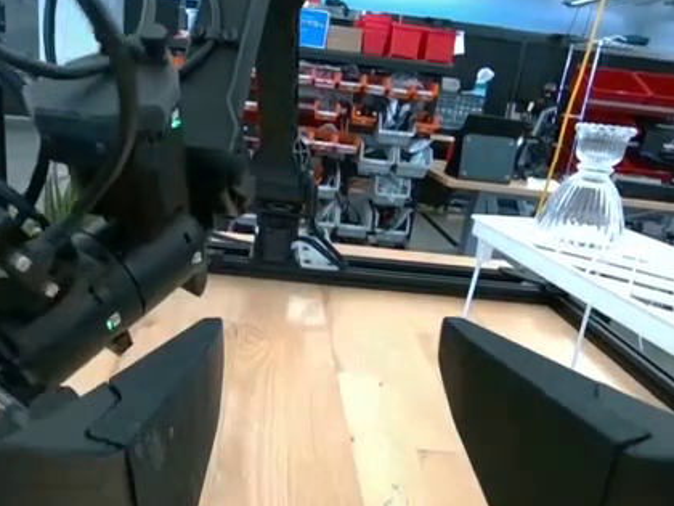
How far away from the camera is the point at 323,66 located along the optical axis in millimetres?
2200

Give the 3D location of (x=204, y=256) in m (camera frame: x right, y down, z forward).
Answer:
(-0.074, 0.002, 0.284)

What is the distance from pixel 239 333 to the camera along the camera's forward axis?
0.512m

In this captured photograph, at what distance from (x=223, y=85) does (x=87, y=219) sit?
131 mm

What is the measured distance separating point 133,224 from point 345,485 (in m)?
0.218

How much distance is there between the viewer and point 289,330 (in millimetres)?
537

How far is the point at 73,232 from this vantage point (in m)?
0.207

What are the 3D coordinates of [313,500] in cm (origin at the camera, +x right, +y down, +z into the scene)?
(-1.5, 15.3, 32.1)

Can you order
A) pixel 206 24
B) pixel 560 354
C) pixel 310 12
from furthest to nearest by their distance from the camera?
pixel 310 12
pixel 560 354
pixel 206 24

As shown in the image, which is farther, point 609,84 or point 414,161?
point 609,84

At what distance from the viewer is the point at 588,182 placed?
0.415m

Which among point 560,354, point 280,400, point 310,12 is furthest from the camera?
point 310,12

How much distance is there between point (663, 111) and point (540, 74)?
105.0 centimetres

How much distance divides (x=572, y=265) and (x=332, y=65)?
2.025m

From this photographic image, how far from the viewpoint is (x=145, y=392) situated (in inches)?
2.71

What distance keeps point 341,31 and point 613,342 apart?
1.858 meters

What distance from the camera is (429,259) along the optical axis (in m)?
0.800

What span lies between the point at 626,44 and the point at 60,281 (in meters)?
5.880

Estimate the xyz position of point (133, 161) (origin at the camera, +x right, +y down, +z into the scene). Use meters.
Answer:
(-0.088, -0.040, 0.215)

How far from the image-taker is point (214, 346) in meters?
0.093

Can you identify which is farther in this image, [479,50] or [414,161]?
[479,50]

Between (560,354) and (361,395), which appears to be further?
(560,354)

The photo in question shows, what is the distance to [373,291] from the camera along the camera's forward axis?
26.72 inches
